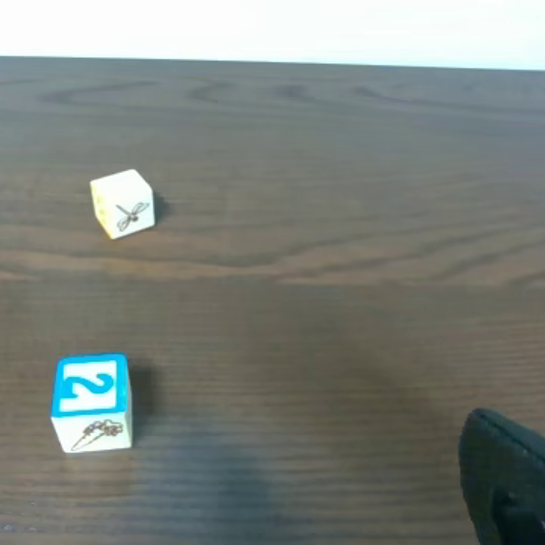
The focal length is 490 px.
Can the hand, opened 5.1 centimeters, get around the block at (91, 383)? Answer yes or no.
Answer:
Yes.
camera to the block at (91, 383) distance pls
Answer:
Around 20.6 centimeters.
